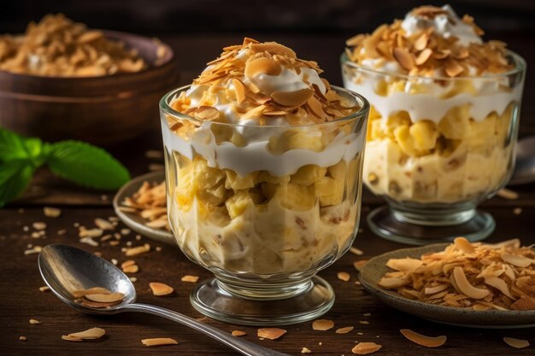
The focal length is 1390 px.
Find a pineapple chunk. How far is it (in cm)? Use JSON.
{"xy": [296, 196], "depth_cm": 59.1}
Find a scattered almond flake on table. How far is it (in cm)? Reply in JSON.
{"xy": [423, 338], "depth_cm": 59.9}
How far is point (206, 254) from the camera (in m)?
0.614
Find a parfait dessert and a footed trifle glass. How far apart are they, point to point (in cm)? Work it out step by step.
Parfait dessert: pixel (263, 179), depth ≈ 58.8 cm
Footed trifle glass: pixel (435, 124), depth ≈ 70.8 cm
Gap across the image ≈ 9.1 cm
Depth gap = 70.8 - 58.8 = 12.0 cm
Distance = sqrt(gap across the image^2 + depth gap^2) = sqrt(9.1^2 + 12.0^2) = 15.1 cm
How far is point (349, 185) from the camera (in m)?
0.613
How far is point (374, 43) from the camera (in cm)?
73.4
